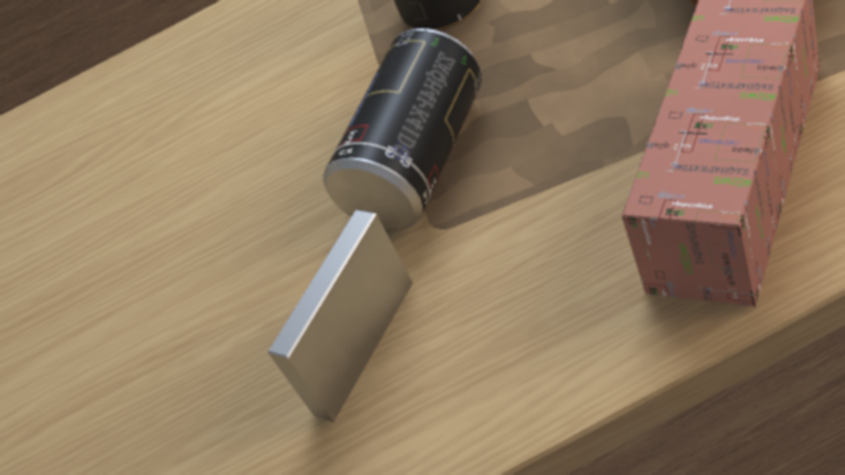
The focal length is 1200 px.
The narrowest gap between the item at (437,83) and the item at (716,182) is 14.3 cm.
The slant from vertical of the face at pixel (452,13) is 0 deg.
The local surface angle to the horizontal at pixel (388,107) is 10 deg.
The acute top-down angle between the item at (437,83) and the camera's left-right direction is 68 deg.
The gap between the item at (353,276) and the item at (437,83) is 3.4 cm.
